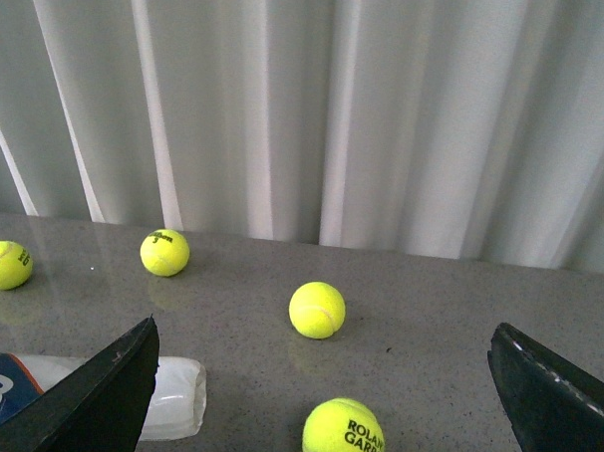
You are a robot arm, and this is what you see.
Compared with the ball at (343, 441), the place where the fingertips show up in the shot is higher.
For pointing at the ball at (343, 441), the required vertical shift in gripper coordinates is down.
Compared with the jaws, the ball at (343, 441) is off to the right.
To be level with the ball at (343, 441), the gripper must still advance 11.7 cm.
